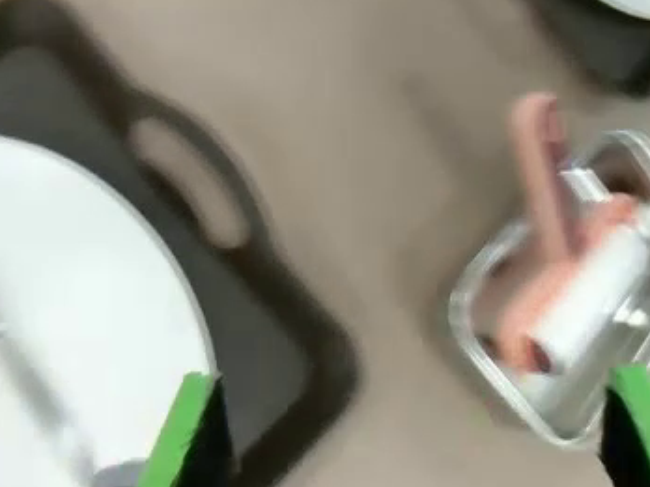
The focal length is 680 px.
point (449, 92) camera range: 0.425 m
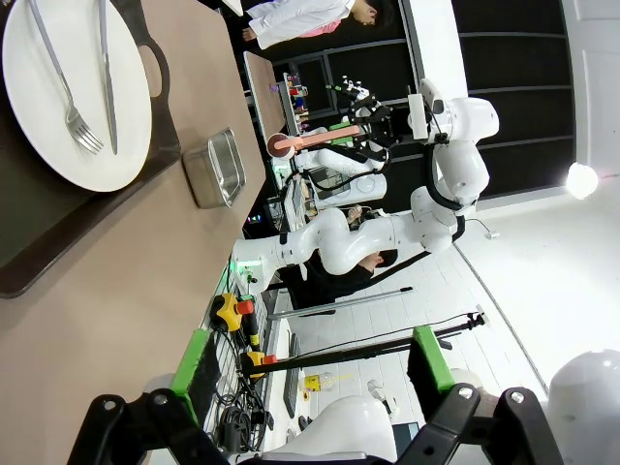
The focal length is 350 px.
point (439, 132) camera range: 0.610 m
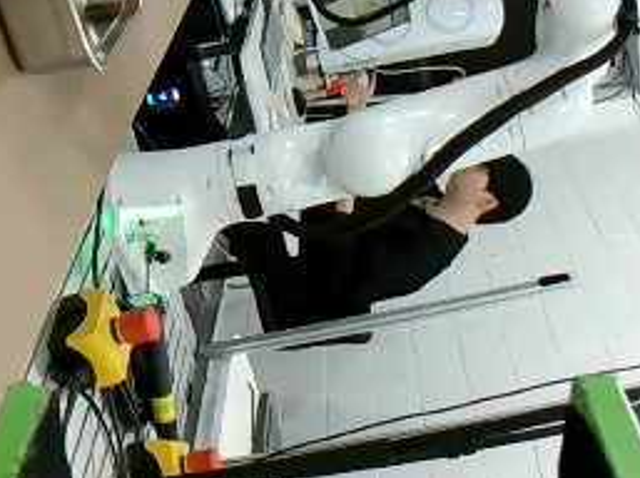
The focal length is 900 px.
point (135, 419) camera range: 1.047 m
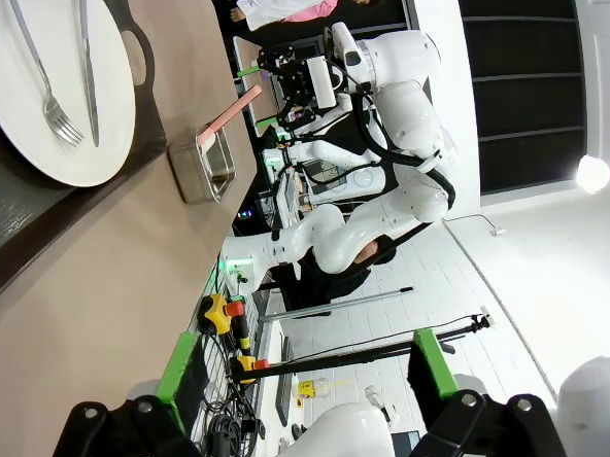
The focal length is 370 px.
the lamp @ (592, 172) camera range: 2.521 m
